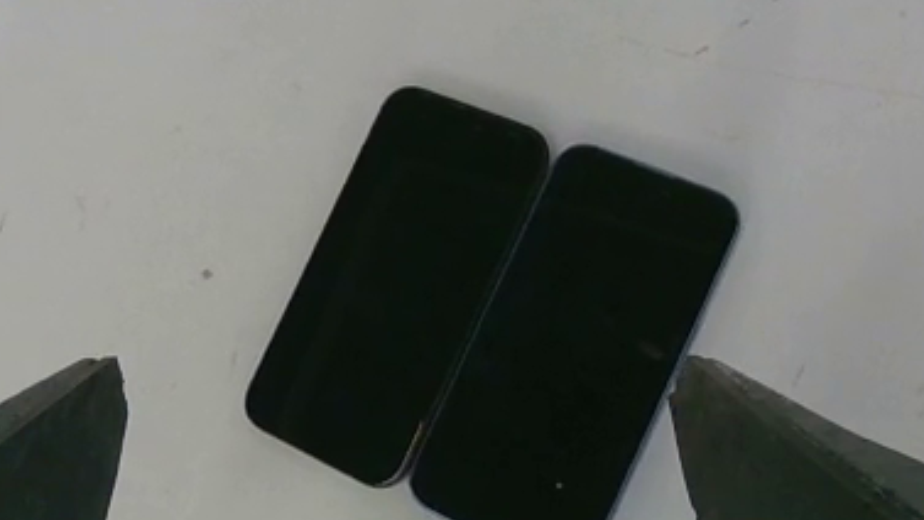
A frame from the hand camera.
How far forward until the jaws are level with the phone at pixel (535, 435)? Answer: Looks like 0.087m.
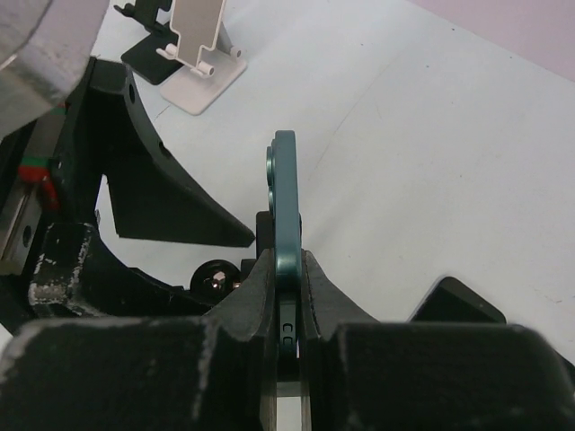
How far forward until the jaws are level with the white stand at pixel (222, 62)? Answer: Looks like 0.375m.
